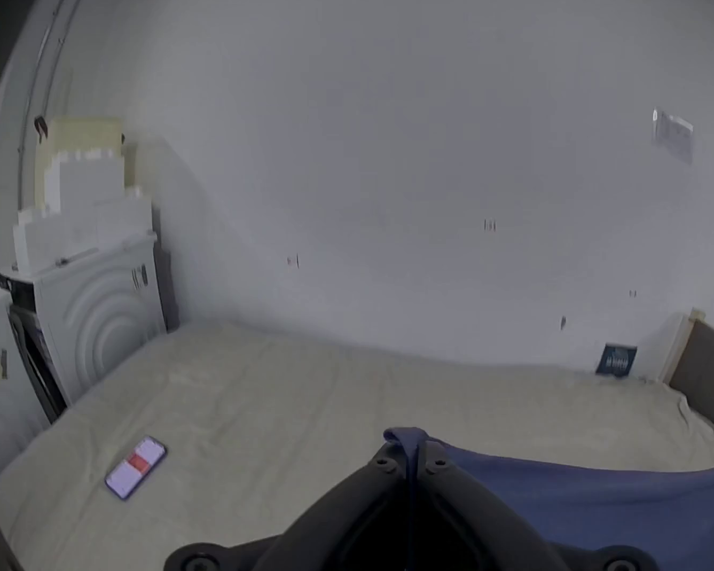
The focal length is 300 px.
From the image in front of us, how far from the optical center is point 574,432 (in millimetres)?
589

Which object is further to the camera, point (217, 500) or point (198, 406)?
point (198, 406)

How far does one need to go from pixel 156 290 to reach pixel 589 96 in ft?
5.729

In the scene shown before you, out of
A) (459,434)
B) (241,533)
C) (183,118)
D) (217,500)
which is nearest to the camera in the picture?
(241,533)

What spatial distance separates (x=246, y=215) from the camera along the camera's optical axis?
107.1 cm

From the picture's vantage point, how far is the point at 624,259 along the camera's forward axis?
77.6 centimetres

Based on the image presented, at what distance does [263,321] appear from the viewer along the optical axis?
3.873ft

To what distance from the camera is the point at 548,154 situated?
2.506 feet

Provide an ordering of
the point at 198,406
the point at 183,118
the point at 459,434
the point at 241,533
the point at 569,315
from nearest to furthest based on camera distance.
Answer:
1. the point at 241,533
2. the point at 459,434
3. the point at 198,406
4. the point at 569,315
5. the point at 183,118

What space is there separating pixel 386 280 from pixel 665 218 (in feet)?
3.546

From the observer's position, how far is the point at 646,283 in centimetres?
76.5

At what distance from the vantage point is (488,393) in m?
0.797

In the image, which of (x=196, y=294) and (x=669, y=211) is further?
(x=196, y=294)

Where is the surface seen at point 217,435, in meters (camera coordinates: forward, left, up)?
(0.604, 0.338, -0.332)

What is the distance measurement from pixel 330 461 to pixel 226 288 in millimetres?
860

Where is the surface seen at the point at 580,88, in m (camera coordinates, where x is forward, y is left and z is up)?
(0.660, -0.677, 0.674)

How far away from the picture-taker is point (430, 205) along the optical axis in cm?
90.9

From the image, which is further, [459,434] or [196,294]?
[196,294]

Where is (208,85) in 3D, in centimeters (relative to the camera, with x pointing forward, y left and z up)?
(95.4, 61.5, 78.2)

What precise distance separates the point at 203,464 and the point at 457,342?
866 millimetres

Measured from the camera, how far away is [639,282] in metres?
0.774

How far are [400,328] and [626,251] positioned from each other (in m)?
0.878

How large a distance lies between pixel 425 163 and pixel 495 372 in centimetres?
72.1
